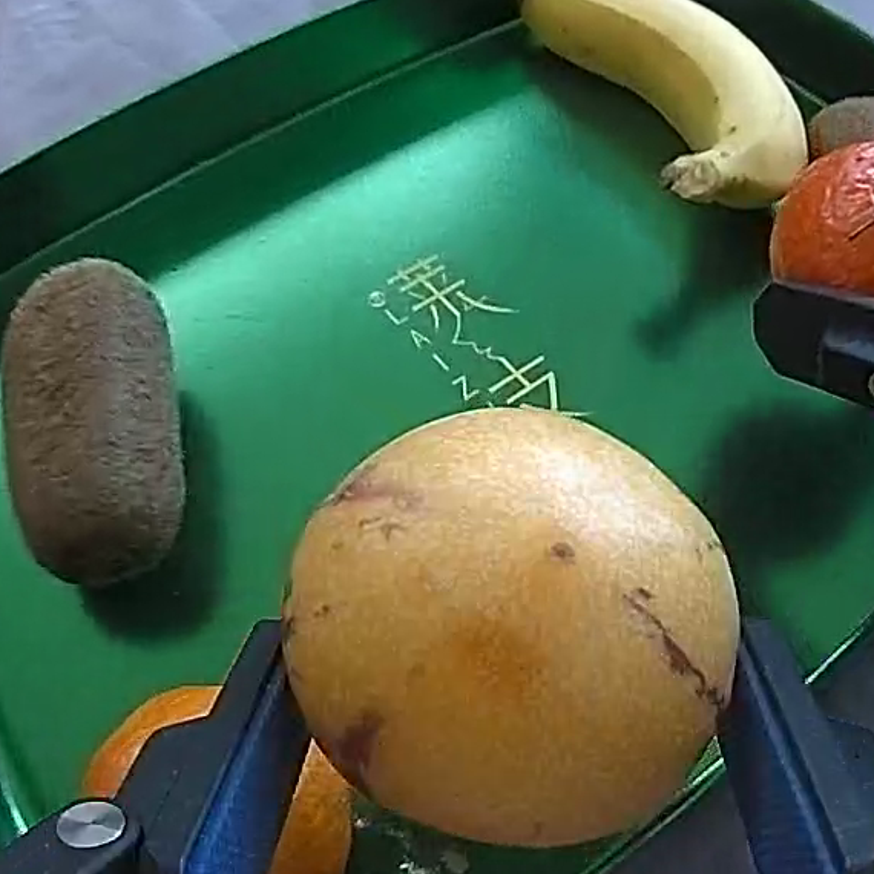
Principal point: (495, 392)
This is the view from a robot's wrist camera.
xyz of the kiwi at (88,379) relative to the camera, in metres, axes x right, y up, z backward. [-0.084, 0.004, -0.178]
